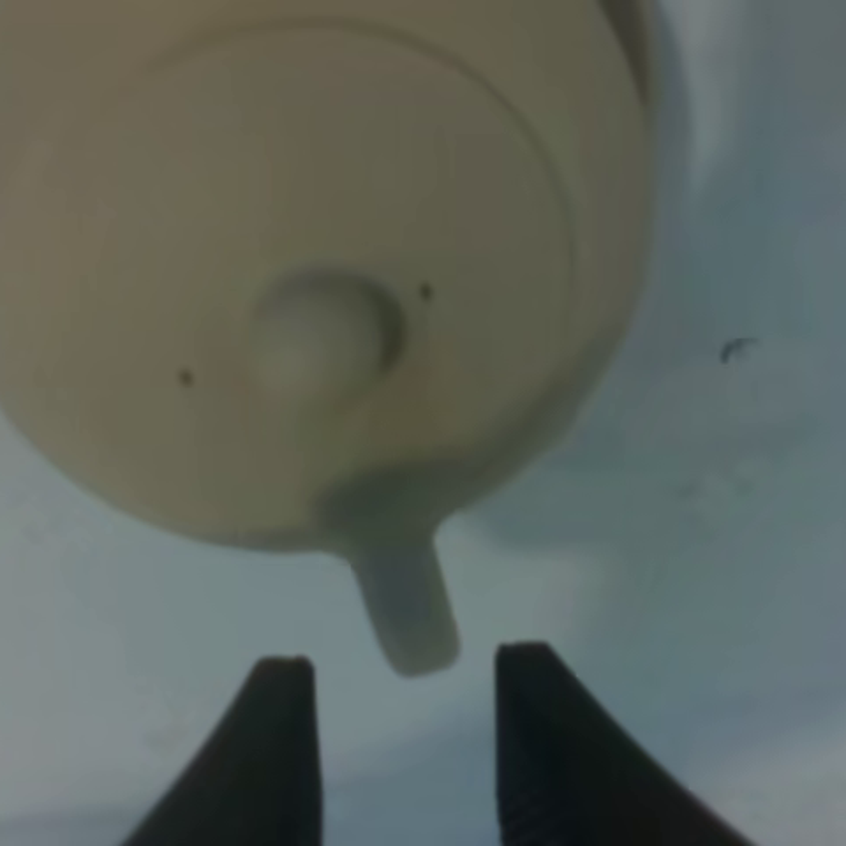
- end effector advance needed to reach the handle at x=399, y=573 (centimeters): 2.3
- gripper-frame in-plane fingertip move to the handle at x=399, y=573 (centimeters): 0.4 to the right, then 0.2 up
